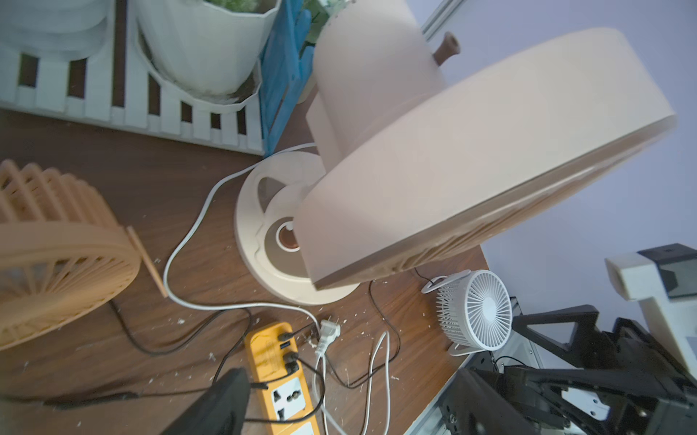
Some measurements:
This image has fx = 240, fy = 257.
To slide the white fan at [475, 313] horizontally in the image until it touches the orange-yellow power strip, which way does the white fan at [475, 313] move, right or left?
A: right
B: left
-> B
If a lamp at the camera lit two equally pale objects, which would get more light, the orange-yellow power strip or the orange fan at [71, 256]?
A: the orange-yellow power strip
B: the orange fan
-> B
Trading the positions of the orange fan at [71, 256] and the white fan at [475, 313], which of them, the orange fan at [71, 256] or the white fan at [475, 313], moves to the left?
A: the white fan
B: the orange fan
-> A
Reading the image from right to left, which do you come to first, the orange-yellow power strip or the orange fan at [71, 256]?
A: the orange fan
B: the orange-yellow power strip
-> B
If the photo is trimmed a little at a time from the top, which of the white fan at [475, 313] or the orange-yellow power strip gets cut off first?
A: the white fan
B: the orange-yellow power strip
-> A
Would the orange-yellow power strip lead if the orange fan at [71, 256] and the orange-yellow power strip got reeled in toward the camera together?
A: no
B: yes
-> A
